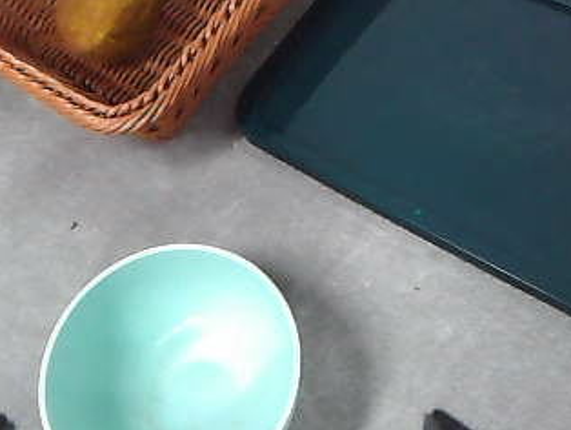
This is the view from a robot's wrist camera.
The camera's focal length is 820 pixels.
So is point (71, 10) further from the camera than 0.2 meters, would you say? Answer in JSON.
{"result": true}
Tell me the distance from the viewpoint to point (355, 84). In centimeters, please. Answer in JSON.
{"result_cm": 46.9}
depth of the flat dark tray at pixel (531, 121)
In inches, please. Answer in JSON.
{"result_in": 17.1}
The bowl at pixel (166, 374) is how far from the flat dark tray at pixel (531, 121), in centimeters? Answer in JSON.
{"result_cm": 22.7}
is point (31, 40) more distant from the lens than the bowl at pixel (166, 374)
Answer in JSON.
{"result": true}
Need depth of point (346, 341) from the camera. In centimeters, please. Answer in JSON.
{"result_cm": 40.3}
